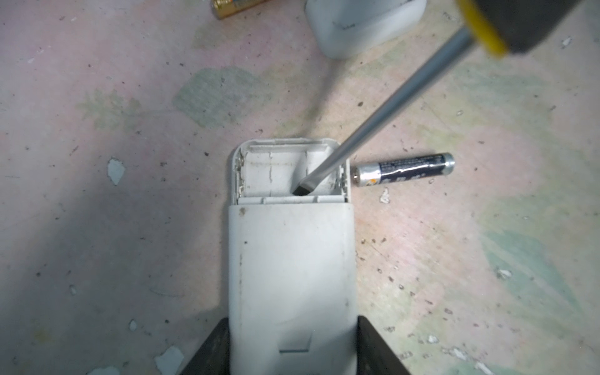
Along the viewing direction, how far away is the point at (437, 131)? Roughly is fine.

Approximately 103 mm.

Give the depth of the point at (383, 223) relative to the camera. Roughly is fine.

Approximately 102 mm.

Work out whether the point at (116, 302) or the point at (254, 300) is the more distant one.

The point at (116, 302).

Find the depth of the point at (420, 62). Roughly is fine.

Approximately 106 mm.

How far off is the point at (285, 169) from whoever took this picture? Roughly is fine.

Approximately 100 mm.

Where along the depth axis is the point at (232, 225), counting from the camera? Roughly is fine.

Approximately 88 mm.

